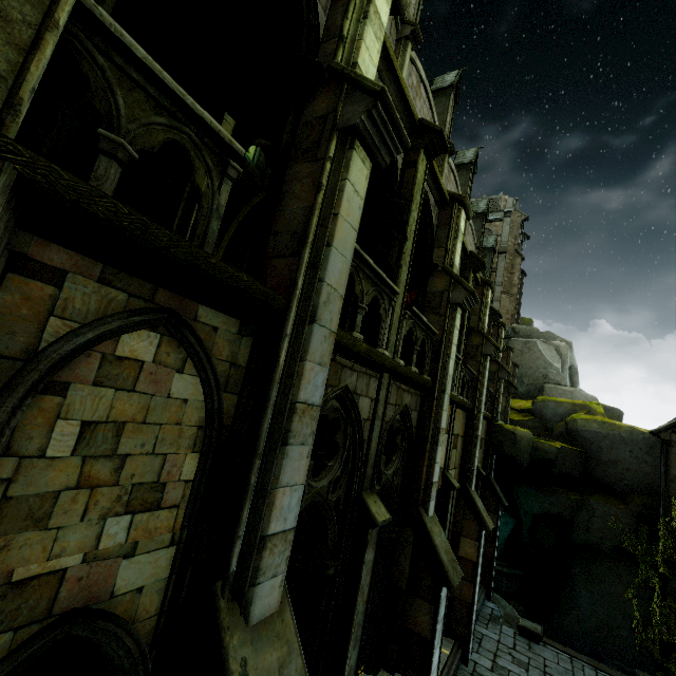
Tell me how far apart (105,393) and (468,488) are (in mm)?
13458

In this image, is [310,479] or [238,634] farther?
[310,479]

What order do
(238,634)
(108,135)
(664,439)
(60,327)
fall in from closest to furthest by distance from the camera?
(60,327) < (108,135) < (238,634) < (664,439)

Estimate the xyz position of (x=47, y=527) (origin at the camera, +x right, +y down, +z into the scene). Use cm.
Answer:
(-197, 128, 229)

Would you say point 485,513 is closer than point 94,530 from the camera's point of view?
No

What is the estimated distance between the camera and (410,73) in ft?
47.0

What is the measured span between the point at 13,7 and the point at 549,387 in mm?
34109

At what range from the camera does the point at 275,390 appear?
138 inches

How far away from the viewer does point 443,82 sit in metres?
18.8

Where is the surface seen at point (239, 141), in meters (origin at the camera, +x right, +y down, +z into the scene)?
(-1.91, -3.82, 6.55)

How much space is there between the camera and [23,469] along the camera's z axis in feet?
7.09

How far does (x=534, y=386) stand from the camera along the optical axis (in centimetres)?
3000

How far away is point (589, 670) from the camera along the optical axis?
12.8 m

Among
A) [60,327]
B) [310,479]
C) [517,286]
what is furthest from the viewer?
[517,286]

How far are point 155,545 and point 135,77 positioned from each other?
3.82 m

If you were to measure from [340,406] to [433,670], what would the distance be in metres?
6.77

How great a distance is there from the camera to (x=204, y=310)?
125 inches

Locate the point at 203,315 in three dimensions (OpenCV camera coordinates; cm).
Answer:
(-127, -21, 318)

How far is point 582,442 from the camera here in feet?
69.4

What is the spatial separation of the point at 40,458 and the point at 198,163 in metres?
2.67

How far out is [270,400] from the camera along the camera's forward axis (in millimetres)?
3484

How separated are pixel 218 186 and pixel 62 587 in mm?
3470

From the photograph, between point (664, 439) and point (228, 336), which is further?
point (664, 439)
